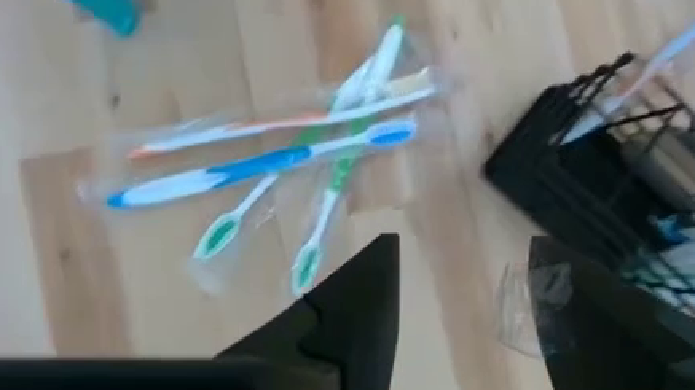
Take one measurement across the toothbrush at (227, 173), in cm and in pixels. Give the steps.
True span ≈ 18.5 cm
Edges: (107, 204), (415, 127)
Span in the image = √((415 - 107)² + (204 - 127)²) = 317 px
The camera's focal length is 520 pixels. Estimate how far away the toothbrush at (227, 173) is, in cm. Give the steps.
Depth = focal length × true span / span in the image = 520 × 18.5 / 317 = 30.3 cm
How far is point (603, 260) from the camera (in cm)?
34.0
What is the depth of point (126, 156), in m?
0.304
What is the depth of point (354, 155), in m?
0.322
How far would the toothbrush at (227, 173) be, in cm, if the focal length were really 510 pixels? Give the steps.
Depth = focal length × true span / span in the image = 510 × 18.5 / 317 = 29.8 cm
